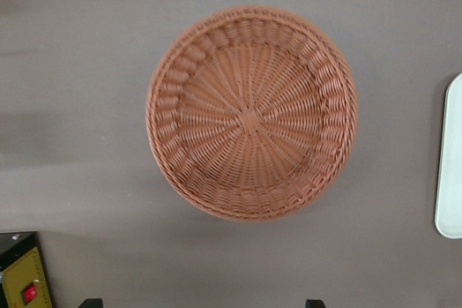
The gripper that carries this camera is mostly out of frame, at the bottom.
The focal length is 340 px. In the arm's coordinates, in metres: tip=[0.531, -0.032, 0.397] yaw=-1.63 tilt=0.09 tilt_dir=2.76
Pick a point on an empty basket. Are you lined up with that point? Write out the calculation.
Empty basket: at (252, 111)
Spot straight below the gripper: (229, 167)
Error right in the picture ≈ 0.035 m
Error up in the picture ≈ 0.084 m
Picture right, in the arm's axes = (cos(yaw), sin(yaw)) = (cos(-1.63), sin(-1.63)) = (-0.059, -0.998)
Picture up, in the arm's axes = (-sin(yaw), cos(yaw)) = (0.998, -0.059)
Move = error right × picture right + error up × picture up = 0.035 × (-0.059, -0.998) + 0.084 × (0.998, -0.059) = (0.082, -0.040) m
Target = tip + move = (0.531, -0.032) + (0.082, -0.040) = (0.613, -0.072) m
Length of the move = √(0.082² + (-0.040)²) = 0.091 m
Lined up (within 0.02 m)? 0.091 ≥ 0.02, so no
